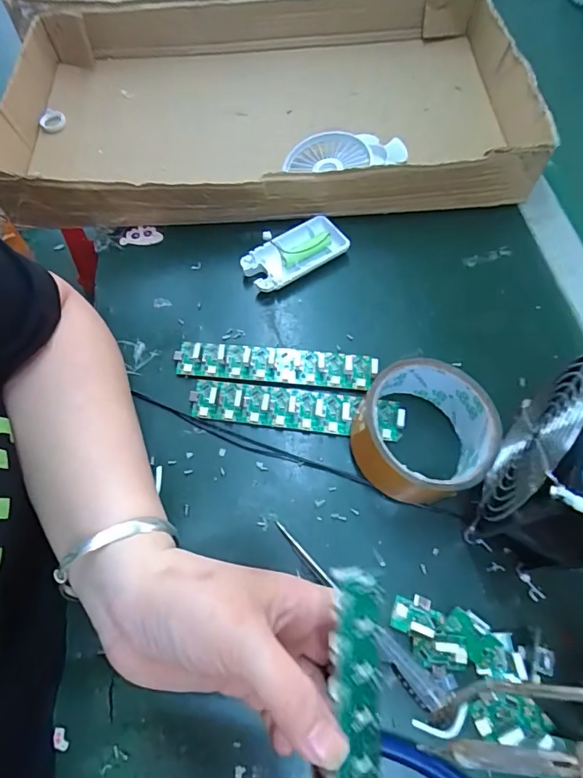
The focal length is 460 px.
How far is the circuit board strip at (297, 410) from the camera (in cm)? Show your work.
Opposite edges: (189, 398), (406, 421)
Real size ≈ 16.5 cm
Size in pixels = sqrt((406 - 189)^2 + (421 - 398)^2) = 218 px
Distance from the camera = focal length * real size / size in pixels = 460 * 16.5 / 218 = 34.8 cm
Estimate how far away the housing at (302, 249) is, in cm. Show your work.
Opposite edges: (244, 276), (336, 226)
Real size ≈ 9.4 cm
Size in pixels = sqrt((336 - 244)^2 + (276 - 226)^2) = 105 px
Distance from the camera = focal length * real size / size in pixels = 460 * 9.4 / 105 = 41.2 cm
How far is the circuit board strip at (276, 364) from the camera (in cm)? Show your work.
Opposite edges: (173, 357), (376, 374)
Real size ≈ 16.3 cm
Size in pixels = sqrt((376 - 173)^2 + (374 - 357)^2) = 204 px
Distance from the camera = focal length * real size / size in pixels = 460 * 16.3 / 204 = 36.8 cm
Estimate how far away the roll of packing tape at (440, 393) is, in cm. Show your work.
Opposite edges: (350, 431), (502, 431)
Real size ≈ 10.5 cm
Size in pixels = 502 - 350 = 152 px
Distance from the camera = focal length * real size / size in pixels = 460 * 10.5 / 152 = 31.8 cm
